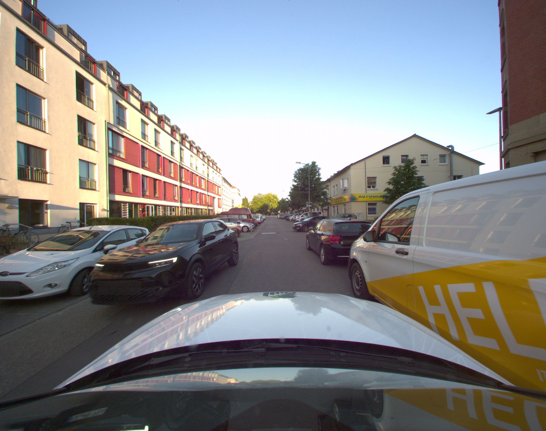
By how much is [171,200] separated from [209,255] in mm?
30884

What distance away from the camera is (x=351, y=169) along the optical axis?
27.6 m

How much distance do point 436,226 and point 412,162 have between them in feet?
84.5

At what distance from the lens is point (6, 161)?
1205 centimetres

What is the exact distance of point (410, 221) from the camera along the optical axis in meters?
2.39

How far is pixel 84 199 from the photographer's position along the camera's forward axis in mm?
16997

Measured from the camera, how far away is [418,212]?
226cm

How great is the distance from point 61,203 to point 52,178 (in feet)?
5.80

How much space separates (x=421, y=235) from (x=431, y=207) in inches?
12.0

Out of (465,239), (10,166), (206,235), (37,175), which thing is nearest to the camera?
(465,239)

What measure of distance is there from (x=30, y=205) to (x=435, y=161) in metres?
40.9

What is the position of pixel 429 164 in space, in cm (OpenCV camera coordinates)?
(2080, -672, 2786)

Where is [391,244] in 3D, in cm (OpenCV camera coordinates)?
(148, 39, 264)

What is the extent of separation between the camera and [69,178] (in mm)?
15727

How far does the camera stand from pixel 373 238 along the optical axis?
3.06 metres

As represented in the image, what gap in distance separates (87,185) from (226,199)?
53739mm

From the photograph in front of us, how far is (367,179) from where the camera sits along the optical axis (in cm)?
2789

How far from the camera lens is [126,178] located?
22326 mm

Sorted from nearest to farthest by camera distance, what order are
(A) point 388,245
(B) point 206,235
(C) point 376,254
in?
(A) point 388,245 < (C) point 376,254 < (B) point 206,235

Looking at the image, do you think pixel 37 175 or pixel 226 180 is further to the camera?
pixel 226 180

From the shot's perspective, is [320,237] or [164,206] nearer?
[320,237]

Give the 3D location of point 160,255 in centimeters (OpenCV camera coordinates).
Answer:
(-205, 72, 361)

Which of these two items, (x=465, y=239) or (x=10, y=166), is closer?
(x=465, y=239)
